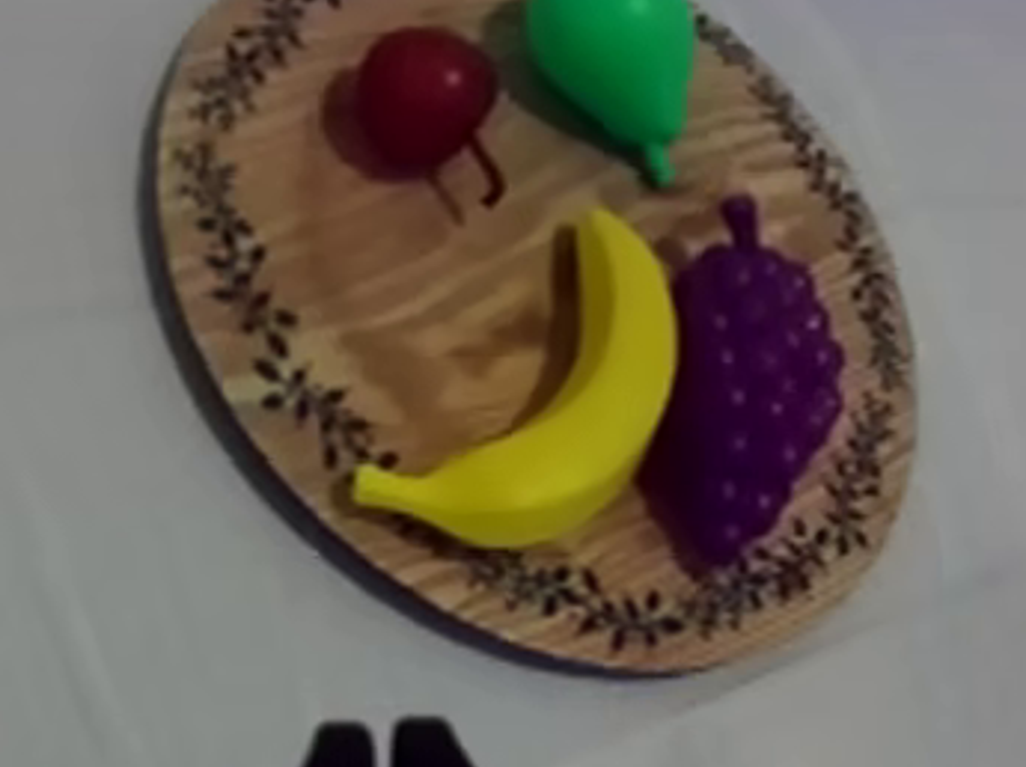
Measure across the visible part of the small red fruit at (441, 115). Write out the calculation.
True size: about 4.6 cm
Edge pixels: (358, 121), (489, 113)
Apparent size = sqrt((489 - 358)^2 + (121 - 113)^2) = 131 px
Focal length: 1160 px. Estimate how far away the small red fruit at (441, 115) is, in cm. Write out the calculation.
Depth = focal length * true size / apparent size = 1160 * 4.6 / 131 = 40.7 cm
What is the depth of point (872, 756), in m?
0.411
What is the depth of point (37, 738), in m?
0.315
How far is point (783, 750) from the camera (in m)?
0.398
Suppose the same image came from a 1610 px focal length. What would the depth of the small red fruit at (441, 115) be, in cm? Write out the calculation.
Depth = focal length * true size / apparent size = 1610 * 4.6 / 131 = 56.5 cm
